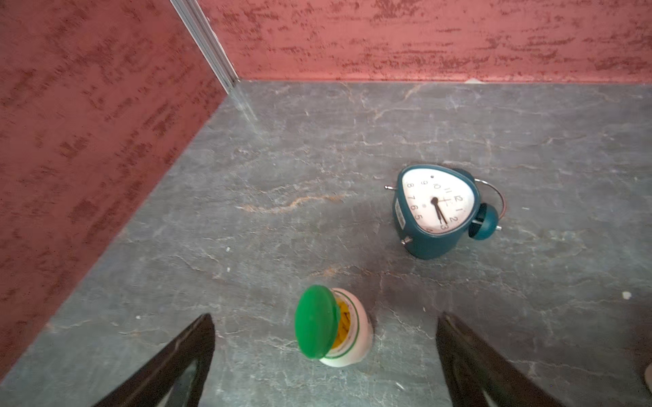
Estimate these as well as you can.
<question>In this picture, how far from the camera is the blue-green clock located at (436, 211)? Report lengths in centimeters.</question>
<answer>23.2 cm</answer>
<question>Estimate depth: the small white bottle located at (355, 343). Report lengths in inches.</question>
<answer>6.2 in</answer>
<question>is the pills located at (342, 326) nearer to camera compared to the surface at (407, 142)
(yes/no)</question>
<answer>Yes</answer>
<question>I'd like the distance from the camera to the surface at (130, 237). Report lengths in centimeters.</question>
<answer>39.5 cm</answer>
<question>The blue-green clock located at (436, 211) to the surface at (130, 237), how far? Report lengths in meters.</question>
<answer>0.479 m</answer>
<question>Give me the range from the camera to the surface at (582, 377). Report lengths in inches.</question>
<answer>7.3 in</answer>
